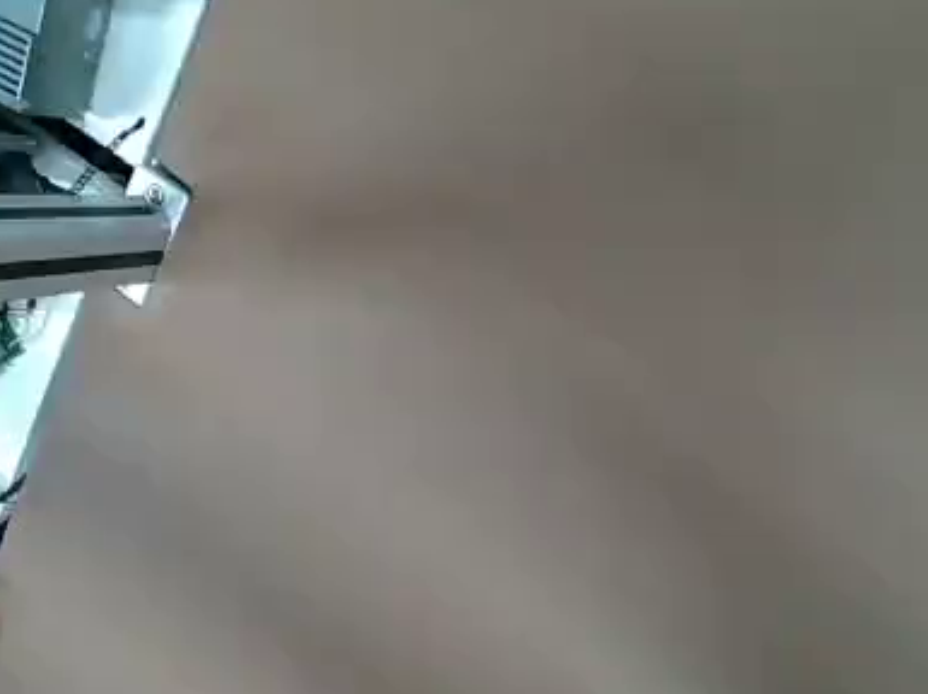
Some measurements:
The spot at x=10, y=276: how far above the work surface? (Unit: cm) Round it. 13 centimetres
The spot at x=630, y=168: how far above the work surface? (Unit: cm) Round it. 0 centimetres
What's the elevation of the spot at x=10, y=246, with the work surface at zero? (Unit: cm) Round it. 13 centimetres
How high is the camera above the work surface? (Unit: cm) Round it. 48 centimetres
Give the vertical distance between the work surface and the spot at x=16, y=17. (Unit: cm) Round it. 6 centimetres
